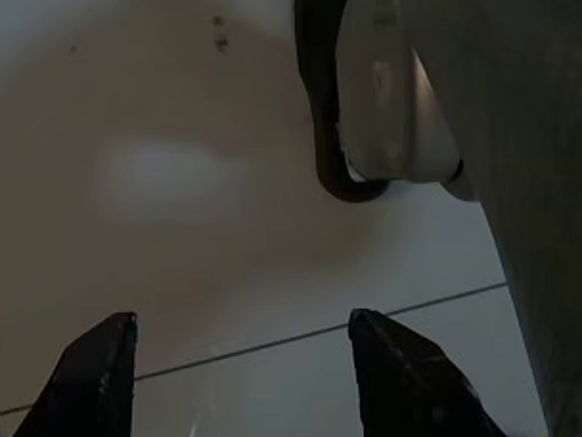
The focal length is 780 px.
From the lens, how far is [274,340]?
62.8 cm

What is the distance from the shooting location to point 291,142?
58.5 centimetres

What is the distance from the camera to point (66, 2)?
1.772 feet

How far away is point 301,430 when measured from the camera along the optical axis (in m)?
0.647

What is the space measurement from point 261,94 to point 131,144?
0.101 metres

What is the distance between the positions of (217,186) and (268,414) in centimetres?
19.5

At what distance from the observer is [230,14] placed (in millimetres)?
556

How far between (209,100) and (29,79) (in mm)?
130

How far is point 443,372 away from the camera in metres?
0.088

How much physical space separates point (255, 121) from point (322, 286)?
0.455 feet

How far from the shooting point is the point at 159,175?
580 mm

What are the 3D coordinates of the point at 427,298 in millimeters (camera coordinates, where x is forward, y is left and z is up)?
(628, -105, -62)

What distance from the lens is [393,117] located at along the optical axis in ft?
0.888

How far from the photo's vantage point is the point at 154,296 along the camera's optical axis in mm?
604

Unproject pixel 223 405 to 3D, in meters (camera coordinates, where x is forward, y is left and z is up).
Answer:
(0.635, 0.055, -0.152)

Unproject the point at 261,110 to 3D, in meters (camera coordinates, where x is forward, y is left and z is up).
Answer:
(0.576, 0.022, 0.078)
